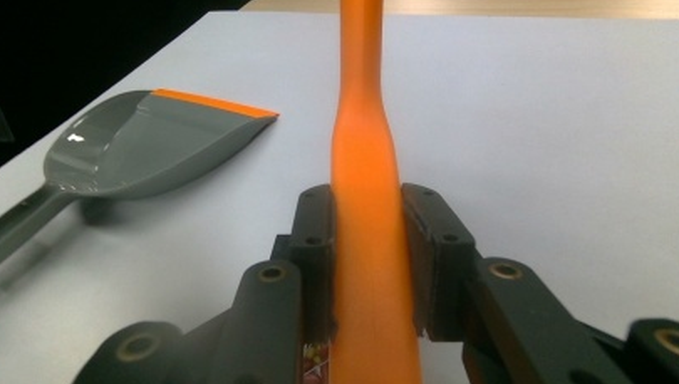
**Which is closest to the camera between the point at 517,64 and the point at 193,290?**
point at 193,290

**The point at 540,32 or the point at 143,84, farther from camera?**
point at 143,84

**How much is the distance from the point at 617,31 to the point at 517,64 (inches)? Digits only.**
3.1

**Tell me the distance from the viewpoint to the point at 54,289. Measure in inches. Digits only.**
9.7

